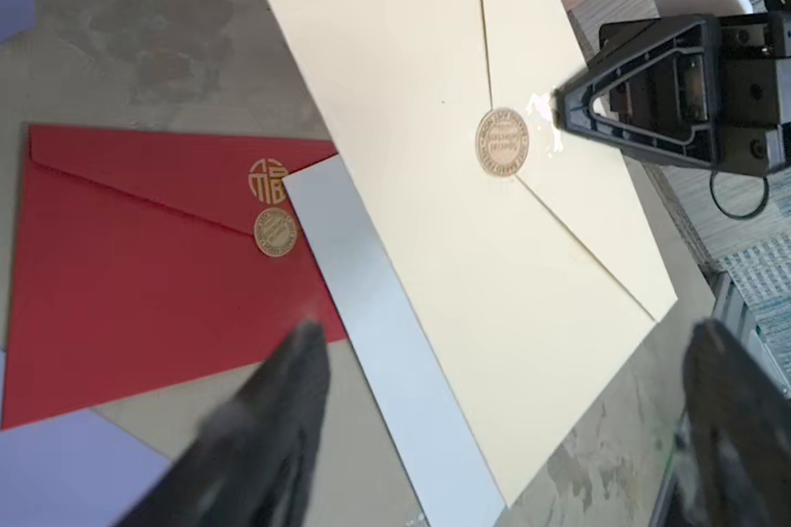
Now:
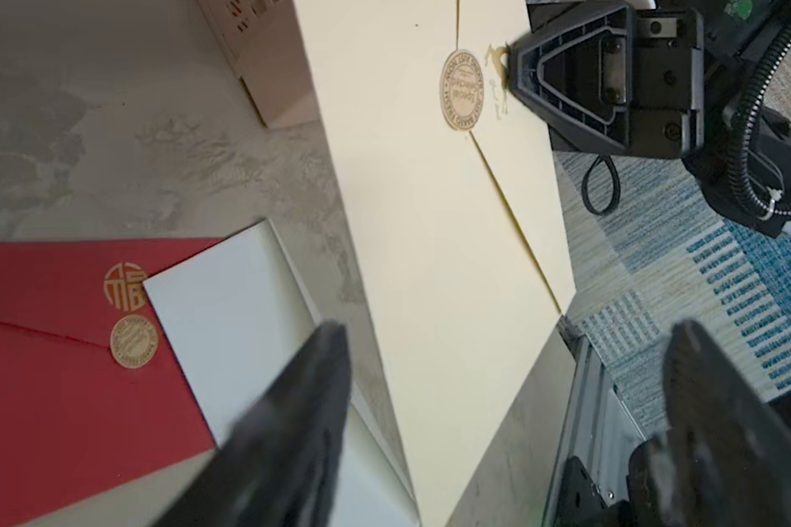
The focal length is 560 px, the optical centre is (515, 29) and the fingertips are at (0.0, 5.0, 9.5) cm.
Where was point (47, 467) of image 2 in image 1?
[197, 338]
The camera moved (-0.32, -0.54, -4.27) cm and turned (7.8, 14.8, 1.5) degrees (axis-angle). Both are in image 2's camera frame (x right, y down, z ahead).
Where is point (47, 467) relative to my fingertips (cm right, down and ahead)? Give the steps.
In image 1: (197, 338)
Lens distortion: small
Corrected for the turn = (197, 338) rotated by (-7.8, -14.8, -1.5) degrees = (-74, 550)
Disparity in x = -74 - 47 = -121 px
Pixels from centre = -74 - 515 = -589 px
Depth = (focal length * move right - pixels from centre * move ahead) / disparity = (560 * (-0.32) - (-589) * (-4.27)) / (-121) = (-179.2 - 2515.03) / (-121) = -2694.23 / (-121) = 22.3 cm
Right of the camera: about -18.7 cm
Down from the camera: about 16.4 cm
Offset = (right, down, depth) - fingertips = (-18.7, 16.4, 22.3) - (0.0, 5.0, 9.5) = (-18.7, 11.4, 12.8) cm
Between the fingers? no
